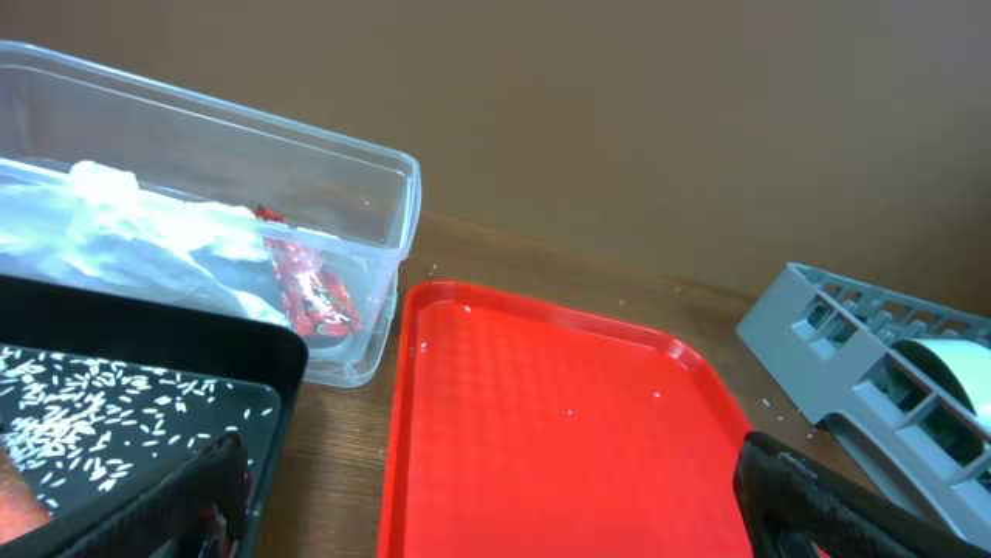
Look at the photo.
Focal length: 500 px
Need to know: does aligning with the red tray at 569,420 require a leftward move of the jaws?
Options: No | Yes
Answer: No
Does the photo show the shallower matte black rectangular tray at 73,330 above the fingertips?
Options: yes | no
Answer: yes
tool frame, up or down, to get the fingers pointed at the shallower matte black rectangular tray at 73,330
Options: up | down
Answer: down
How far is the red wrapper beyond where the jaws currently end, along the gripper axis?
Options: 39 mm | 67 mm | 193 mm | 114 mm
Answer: 193 mm
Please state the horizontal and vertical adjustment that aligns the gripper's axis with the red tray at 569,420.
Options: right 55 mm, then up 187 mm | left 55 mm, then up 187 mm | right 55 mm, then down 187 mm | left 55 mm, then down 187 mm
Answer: right 55 mm, then down 187 mm
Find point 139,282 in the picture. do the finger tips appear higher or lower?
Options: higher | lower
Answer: lower
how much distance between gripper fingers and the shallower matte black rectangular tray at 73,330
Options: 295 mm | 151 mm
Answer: 295 mm
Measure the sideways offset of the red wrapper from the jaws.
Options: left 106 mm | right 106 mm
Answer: left 106 mm
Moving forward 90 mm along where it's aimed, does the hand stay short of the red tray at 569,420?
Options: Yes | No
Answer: Yes
